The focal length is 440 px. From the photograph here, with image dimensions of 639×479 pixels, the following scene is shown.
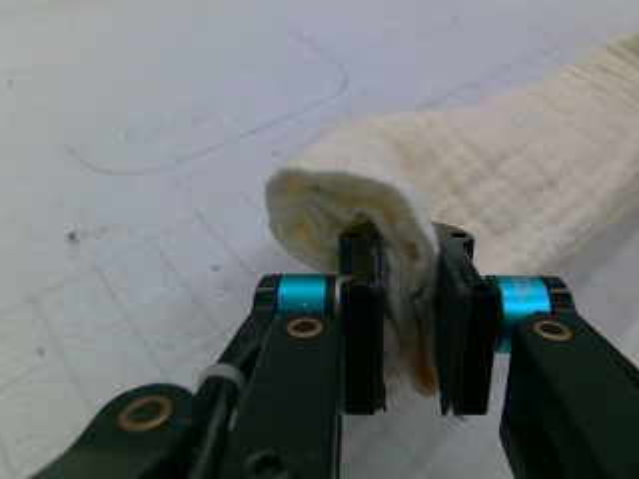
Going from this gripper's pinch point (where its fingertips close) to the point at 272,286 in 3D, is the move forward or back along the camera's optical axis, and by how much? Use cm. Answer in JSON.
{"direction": "back", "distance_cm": 2.6}

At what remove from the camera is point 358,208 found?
0.101 metres

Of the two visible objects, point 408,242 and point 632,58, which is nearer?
point 408,242

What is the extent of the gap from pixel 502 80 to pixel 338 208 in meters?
0.205

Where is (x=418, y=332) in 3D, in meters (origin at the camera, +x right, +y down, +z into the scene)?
(0.023, 0.022, 0.099)

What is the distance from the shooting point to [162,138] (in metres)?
0.201

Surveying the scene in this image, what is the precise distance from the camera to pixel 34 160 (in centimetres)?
18.8

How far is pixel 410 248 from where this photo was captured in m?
0.096

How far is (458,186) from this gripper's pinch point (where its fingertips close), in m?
0.064

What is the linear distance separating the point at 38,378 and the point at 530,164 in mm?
184

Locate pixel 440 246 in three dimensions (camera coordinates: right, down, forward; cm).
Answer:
(2.7, 0.2, 9.5)

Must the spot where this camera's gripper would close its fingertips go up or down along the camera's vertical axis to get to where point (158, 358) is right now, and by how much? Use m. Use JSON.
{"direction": "down", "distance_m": 0.029}

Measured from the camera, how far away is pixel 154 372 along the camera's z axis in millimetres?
133

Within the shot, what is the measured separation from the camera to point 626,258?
170 mm

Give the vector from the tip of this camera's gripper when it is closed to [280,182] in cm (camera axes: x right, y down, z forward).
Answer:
(-3.0, -2.2, -0.3)

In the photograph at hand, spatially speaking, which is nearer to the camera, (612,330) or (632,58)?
(612,330)

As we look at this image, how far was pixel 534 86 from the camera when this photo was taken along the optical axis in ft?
0.698

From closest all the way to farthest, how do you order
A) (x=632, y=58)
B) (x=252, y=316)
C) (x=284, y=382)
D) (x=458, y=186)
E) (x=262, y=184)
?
1. (x=284, y=382)
2. (x=252, y=316)
3. (x=458, y=186)
4. (x=262, y=184)
5. (x=632, y=58)

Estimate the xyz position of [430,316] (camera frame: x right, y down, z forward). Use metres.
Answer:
(0.025, 0.017, 0.097)

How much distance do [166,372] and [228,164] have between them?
0.093 meters

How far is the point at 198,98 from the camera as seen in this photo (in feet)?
0.730

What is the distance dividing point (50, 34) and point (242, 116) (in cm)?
12.8

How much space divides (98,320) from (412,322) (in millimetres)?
101

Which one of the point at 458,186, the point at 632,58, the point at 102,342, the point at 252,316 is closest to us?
the point at 252,316

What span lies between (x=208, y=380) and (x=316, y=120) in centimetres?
17.2

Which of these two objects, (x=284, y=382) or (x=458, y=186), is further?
(x=458, y=186)

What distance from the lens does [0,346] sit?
137 mm
